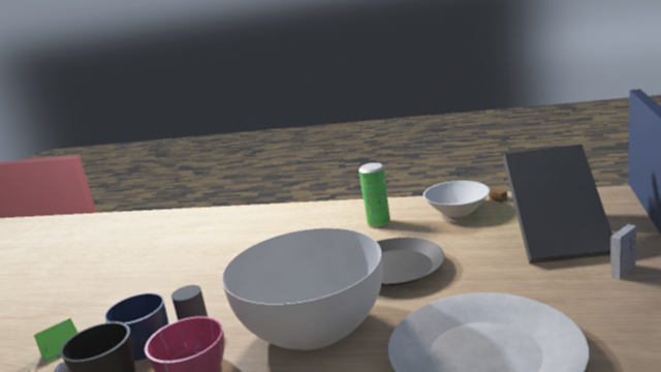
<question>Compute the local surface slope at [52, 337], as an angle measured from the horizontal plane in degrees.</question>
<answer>48</answer>
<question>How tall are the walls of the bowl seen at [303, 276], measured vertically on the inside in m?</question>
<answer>0.117</answer>
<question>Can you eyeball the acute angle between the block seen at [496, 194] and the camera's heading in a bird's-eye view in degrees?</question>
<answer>28</answer>
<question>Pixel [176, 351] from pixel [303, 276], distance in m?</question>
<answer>0.245</answer>
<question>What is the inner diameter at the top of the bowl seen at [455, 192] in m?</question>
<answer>0.136</answer>
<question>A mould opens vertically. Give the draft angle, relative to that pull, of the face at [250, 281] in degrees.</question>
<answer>20</answer>
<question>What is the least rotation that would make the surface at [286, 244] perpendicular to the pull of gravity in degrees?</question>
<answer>86</answer>
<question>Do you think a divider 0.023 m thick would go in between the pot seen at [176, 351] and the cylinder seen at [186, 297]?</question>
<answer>yes</answer>
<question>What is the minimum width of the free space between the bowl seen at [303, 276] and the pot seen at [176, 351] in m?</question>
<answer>0.025</answer>
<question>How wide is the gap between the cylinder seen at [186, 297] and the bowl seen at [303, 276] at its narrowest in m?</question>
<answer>0.074</answer>
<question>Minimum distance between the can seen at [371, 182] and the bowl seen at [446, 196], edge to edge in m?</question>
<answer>0.077</answer>
